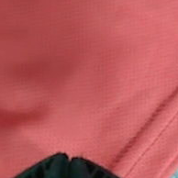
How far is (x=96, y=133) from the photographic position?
6.61 inches

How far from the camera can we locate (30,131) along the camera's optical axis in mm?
168

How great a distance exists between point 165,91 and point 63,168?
0.067m

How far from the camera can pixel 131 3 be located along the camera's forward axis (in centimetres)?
16.8

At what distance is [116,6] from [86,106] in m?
0.042

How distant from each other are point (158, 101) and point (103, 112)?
0.89 inches

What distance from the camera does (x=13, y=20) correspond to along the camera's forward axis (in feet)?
0.561

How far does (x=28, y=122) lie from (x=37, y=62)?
0.024m

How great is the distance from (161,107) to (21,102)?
0.056m

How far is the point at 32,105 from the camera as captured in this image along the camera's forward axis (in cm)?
16.8

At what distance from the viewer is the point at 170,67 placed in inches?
6.60

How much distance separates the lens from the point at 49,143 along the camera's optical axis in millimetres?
168

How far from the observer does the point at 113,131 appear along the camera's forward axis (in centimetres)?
16.7

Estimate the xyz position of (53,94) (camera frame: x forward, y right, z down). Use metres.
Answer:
(0.168, -0.014, 0.002)

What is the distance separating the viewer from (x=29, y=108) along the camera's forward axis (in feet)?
0.552

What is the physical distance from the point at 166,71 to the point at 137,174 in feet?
0.142

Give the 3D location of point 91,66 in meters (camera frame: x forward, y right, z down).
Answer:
(0.168, 0.001, -0.009)

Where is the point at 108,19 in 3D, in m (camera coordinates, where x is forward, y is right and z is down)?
(0.168, 0.008, -0.028)
